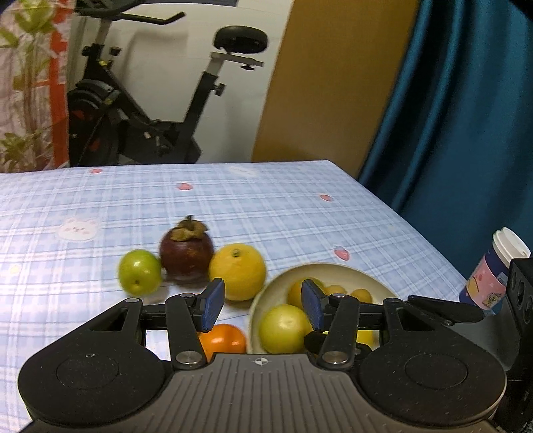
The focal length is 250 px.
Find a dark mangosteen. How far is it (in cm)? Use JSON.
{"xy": [186, 248], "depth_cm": 20.9}
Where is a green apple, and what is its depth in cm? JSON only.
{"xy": [140, 272], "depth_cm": 18.8}
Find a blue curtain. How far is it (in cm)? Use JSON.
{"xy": [460, 117], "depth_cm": 36.1}
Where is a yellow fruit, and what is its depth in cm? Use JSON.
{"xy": [237, 271], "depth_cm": 19.8}
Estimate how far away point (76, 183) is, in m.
0.308
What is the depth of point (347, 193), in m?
0.487
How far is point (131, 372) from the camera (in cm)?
4.8
